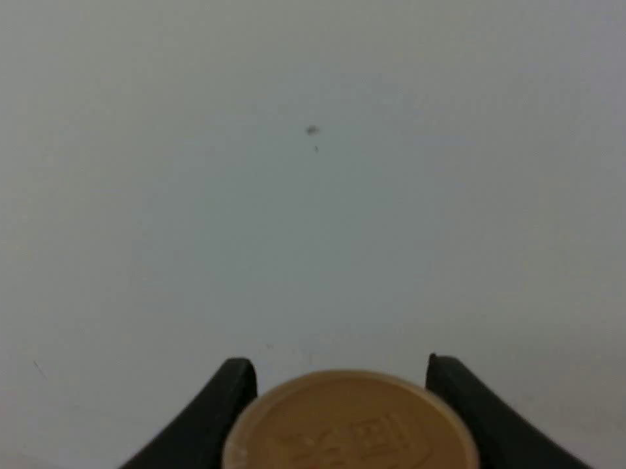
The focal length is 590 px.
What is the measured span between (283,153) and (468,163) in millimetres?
67

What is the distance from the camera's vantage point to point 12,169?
0.911ft

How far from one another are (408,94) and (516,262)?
68 mm

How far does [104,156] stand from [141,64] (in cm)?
4.7

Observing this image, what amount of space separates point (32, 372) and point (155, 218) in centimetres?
15.7

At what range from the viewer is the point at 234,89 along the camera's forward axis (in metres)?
0.217

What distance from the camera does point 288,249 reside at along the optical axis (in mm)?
237

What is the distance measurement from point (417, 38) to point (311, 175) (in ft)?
0.202

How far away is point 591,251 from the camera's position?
190mm

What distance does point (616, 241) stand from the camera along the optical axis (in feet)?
0.611

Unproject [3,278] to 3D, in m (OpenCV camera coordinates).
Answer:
(-0.163, 0.023, 0.316)

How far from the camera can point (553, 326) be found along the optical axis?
20.7 cm

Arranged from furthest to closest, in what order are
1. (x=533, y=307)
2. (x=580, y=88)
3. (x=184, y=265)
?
1. (x=184, y=265)
2. (x=533, y=307)
3. (x=580, y=88)

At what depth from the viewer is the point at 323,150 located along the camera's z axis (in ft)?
0.699

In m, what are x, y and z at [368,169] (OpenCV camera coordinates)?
(0.020, -0.023, 0.209)

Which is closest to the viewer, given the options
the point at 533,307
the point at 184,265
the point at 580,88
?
the point at 580,88

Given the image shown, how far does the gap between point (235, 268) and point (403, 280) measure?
0.073 metres

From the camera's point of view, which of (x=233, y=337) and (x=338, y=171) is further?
(x=233, y=337)

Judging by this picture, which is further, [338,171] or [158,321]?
[158,321]

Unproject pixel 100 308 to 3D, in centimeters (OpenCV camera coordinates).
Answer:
(-10.6, 3.7, 29.7)

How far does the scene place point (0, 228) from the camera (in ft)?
0.980

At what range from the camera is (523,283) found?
204mm

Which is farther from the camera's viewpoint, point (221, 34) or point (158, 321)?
point (158, 321)
